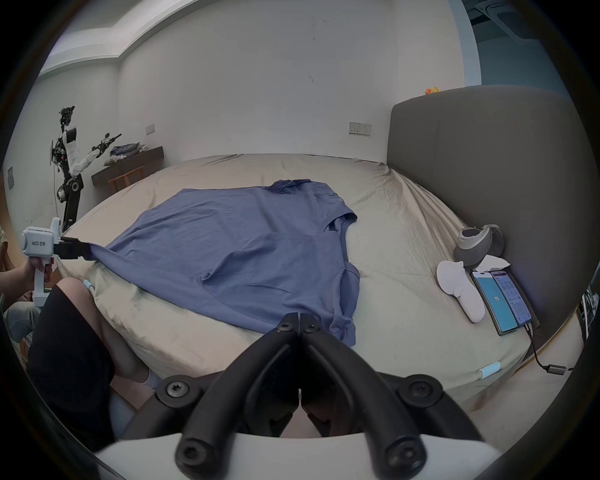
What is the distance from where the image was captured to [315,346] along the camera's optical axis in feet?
0.23

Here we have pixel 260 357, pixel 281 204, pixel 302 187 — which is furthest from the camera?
pixel 302 187

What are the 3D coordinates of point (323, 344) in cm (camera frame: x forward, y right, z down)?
(7.1, 1.1, 4.7)

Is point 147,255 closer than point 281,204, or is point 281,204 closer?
point 147,255

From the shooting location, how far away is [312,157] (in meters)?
1.22

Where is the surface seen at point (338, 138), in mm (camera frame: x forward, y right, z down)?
(1235, 305, -807)

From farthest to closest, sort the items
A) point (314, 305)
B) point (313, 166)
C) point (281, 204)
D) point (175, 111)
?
point (175, 111)
point (313, 166)
point (281, 204)
point (314, 305)

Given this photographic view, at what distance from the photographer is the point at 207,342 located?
178 mm

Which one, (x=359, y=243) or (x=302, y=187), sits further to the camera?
(x=302, y=187)

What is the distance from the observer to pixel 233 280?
26.4cm

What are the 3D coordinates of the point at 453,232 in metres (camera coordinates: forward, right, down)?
(0.384, 0.442, -0.023)

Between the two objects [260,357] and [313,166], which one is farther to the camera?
[313,166]

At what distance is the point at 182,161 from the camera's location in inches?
56.45

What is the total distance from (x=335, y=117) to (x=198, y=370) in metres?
1.53

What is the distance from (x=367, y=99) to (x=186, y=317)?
158.7 cm

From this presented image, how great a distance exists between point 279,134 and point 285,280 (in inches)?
54.10

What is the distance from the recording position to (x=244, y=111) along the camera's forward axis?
1.18 meters

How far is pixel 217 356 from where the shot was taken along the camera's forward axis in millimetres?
165

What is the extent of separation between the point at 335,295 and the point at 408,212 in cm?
41.0

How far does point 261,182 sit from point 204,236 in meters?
0.40

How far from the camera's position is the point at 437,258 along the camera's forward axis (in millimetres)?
304

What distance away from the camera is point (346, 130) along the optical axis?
3.897 ft

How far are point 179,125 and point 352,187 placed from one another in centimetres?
179.8
